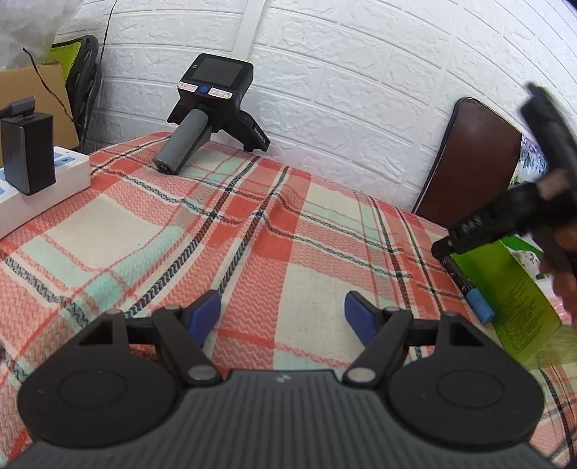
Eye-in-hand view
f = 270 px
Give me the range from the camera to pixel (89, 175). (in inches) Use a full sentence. Looking through the camera, pixel (89, 175) is about 8.2 inches away.
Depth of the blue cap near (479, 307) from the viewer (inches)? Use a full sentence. The distance between the lens and the blue cap near (479, 307) is 8.6 inches.
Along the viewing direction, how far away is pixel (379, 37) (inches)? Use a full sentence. The z-distance from the camera to pixel (379, 37) is 13.2 inches.
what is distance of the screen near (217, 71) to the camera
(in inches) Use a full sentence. In this image, the depth of the screen near (217, 71) is roughly 11.8 inches.
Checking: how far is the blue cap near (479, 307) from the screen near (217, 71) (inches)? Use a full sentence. The real-world distance between the blue cap near (479, 307) and the screen near (217, 71) is approximately 16.5 inches.
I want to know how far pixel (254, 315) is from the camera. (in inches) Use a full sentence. The distance between the lens and pixel (254, 315) is 6.1 inches.
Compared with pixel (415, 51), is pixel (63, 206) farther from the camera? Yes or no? no
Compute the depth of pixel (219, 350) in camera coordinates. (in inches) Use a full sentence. From the viewpoint of this photo, pixel (219, 350) is 5.0 inches away.
